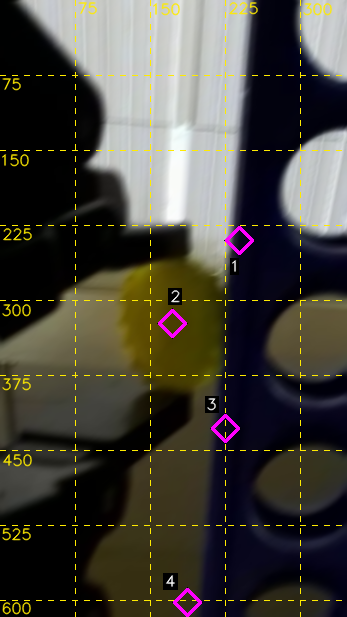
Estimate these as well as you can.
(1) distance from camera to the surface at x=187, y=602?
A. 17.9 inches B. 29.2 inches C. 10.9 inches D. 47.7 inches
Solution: D.
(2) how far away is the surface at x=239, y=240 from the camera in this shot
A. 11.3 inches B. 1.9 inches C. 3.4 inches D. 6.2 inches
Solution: D.
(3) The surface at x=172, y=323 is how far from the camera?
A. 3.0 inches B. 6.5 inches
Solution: B.
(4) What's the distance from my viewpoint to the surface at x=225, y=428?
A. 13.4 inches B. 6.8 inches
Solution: B.
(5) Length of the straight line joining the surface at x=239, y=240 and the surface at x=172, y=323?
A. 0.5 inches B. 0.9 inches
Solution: B.
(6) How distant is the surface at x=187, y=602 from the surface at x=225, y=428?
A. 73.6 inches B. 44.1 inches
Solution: B.
